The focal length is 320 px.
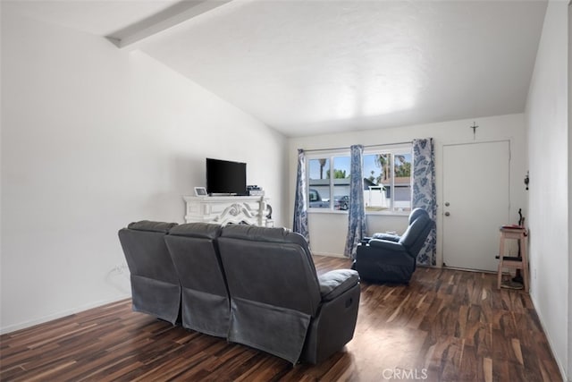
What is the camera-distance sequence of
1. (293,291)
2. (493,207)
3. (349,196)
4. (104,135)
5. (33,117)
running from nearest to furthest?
(293,291) → (33,117) → (104,135) → (493,207) → (349,196)

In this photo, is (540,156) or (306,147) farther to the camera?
(306,147)

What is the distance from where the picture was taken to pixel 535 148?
3.52 metres

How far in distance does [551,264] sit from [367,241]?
223 cm

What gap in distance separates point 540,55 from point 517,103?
1.55 meters

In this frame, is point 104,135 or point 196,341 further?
point 104,135

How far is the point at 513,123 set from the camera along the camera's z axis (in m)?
4.81

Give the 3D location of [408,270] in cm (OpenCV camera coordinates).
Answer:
(165, 107, 427)

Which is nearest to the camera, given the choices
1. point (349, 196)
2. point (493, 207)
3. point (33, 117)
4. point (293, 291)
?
point (293, 291)

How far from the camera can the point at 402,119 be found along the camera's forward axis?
5414 mm

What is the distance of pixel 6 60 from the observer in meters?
2.93

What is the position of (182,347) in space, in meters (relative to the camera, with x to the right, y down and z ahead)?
(-0.83, 1.26, 2.56)

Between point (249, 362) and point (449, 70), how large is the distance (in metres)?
3.76

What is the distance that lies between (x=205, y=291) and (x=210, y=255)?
1.47 ft

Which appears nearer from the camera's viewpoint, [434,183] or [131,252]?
[131,252]

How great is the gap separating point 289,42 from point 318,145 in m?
3.23

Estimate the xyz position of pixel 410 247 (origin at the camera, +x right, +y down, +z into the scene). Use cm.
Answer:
(168, 76, 429)

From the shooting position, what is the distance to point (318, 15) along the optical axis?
120 inches

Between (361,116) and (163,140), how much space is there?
10.6ft

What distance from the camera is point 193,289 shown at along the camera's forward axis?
9.16ft

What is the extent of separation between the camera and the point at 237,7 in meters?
3.10

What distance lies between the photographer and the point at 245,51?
383cm

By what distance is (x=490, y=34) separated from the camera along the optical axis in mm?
3061
